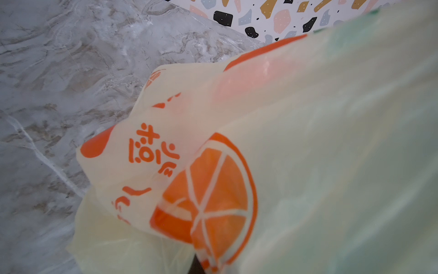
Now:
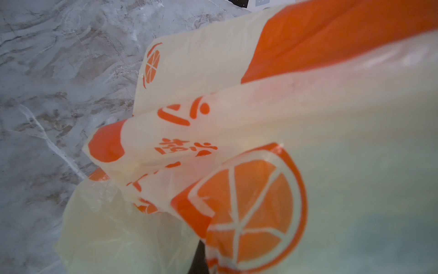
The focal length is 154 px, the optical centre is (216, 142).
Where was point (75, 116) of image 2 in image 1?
[65, 126]
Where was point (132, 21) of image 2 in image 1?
[123, 37]
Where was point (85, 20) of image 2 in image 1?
[76, 36]
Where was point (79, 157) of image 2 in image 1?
[67, 166]
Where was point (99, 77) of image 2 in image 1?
[89, 89]
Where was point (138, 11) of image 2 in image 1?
[128, 28]
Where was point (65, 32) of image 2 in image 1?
[56, 47]
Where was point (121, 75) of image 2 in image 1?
[111, 87]
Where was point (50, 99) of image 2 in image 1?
[39, 111]
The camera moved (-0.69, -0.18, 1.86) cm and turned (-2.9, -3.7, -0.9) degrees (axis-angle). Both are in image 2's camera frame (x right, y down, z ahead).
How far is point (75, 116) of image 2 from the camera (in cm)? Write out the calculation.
Same point in image 1: (65, 126)
Lens distortion: small
Corrected for the turn = (65, 126) rotated by (2.9, 3.7, 0.9) degrees = (83, 117)
Parallax in x = 83 - 75 = 8 px, too small to triangulate
Depth by eye ~ 20.6 cm
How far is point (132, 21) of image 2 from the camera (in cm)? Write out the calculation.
Same point in image 1: (123, 37)
Lens distortion: small, but non-square pixels can throw off triangulation
Depth by eye ~ 27.8 cm
